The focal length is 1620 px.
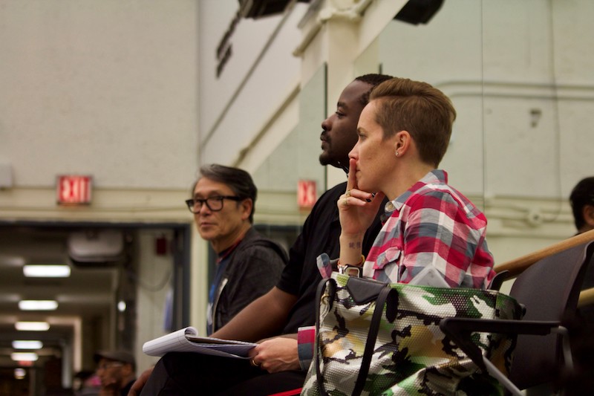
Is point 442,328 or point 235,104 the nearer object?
point 442,328

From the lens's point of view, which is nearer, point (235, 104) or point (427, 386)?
point (427, 386)

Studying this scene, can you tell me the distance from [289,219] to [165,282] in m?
7.50

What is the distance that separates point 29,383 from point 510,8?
34583 mm

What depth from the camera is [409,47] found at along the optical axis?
5.59 metres

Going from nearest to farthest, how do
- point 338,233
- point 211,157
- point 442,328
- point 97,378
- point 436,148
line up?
point 442,328, point 436,148, point 338,233, point 97,378, point 211,157

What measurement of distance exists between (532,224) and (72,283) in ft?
59.5

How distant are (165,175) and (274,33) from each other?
380 centimetres

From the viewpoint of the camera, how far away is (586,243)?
8.98 feet

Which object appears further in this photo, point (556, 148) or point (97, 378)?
point (97, 378)

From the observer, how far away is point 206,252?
42.9ft

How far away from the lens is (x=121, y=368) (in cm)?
893

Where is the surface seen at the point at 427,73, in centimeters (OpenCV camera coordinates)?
(43, -42, 538)

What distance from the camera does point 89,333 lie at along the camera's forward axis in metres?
29.8

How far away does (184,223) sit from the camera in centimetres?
1333

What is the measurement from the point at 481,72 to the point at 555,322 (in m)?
2.67

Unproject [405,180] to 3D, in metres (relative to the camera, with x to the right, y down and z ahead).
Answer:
(0.21, -0.03, 3.12)

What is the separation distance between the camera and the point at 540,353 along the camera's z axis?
284 cm

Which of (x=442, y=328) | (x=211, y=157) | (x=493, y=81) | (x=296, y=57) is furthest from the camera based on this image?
(x=211, y=157)

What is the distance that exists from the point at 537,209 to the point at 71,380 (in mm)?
27817

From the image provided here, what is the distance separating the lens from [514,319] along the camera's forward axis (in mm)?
2586

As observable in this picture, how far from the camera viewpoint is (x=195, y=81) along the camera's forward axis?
45.3 ft

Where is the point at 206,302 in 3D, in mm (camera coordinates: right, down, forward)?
(-714, 823, 12782)
